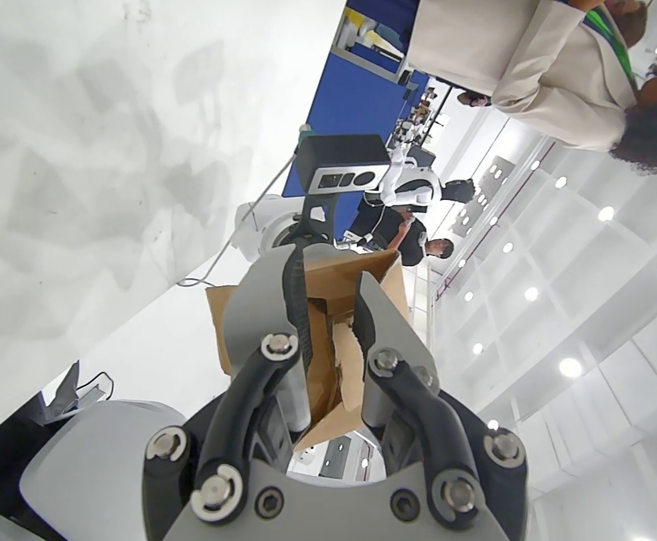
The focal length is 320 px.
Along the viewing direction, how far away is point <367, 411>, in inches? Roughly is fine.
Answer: 4 inches
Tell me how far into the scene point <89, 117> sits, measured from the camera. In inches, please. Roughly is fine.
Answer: 8 inches
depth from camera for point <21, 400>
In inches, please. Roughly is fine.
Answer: 10 inches
